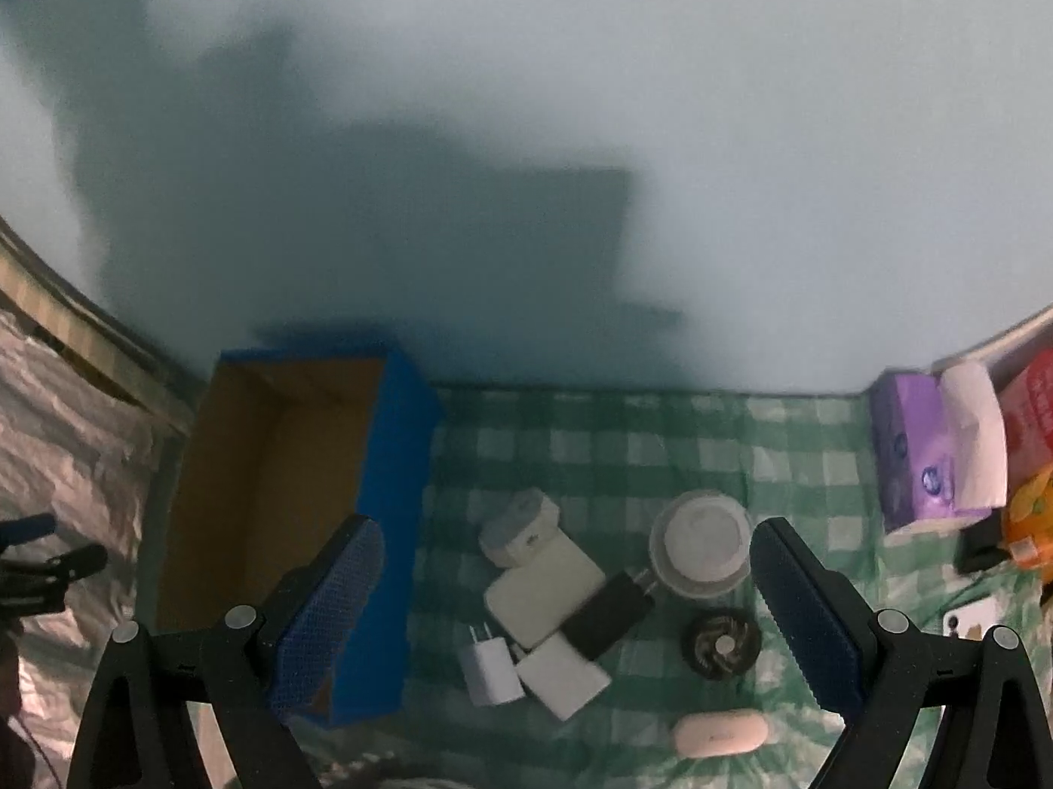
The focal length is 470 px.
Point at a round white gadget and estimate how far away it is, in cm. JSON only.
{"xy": [520, 528], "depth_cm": 34.7}
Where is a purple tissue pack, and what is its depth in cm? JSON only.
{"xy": [913, 460], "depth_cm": 30.2}
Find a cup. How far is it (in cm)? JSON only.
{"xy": [701, 543], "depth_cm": 29.5}
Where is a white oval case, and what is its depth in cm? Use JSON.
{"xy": [720, 733], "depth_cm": 27.1}
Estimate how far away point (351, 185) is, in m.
0.25
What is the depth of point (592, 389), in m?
0.44
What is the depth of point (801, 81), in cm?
16.1
